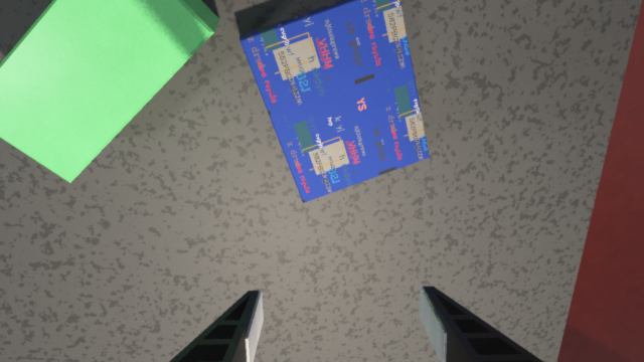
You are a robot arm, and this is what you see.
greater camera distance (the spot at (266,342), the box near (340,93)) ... the spot at (266,342)
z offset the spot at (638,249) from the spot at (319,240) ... 1376 millimeters
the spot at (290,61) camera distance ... 262 millimeters
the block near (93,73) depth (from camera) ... 200 millimeters
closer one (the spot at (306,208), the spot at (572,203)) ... the spot at (306,208)
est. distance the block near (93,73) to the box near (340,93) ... 149 millimeters
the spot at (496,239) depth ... 396 millimeters
